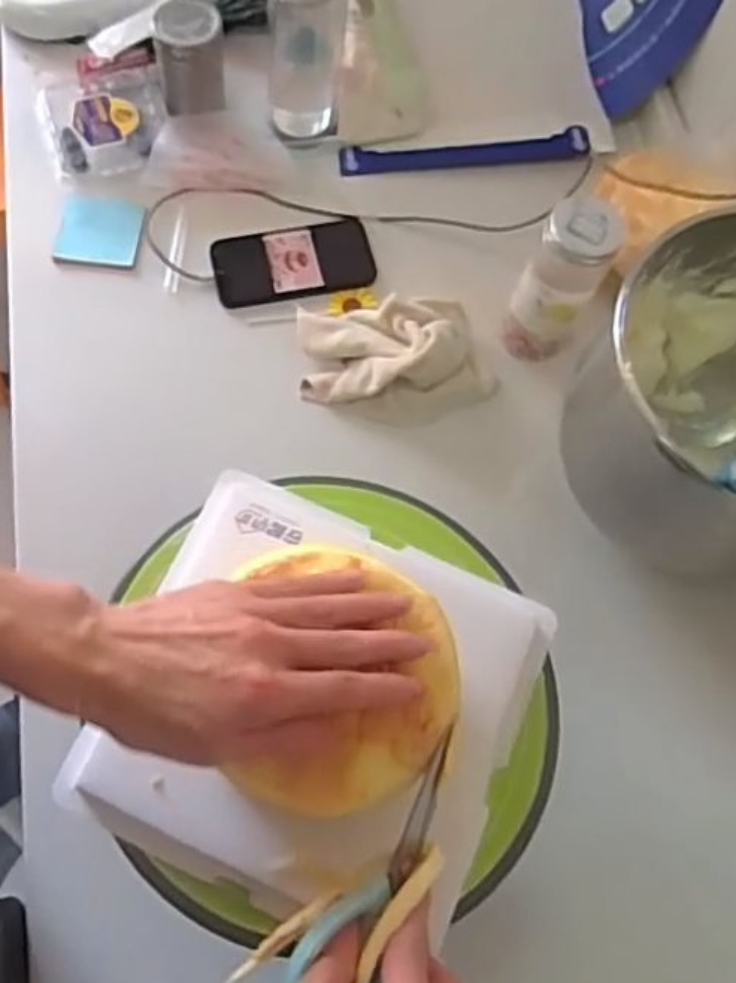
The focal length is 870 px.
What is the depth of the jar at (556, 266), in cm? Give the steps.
Edge pixels: (601, 197), (520, 359)
True size ≈ 15.0 cm
Apparent size = √((601 − 520)² + (359 − 197)²) = 181 px
Depth = focal length × true size / apparent size = 870 × 15.0 / 181 = 72.1 cm
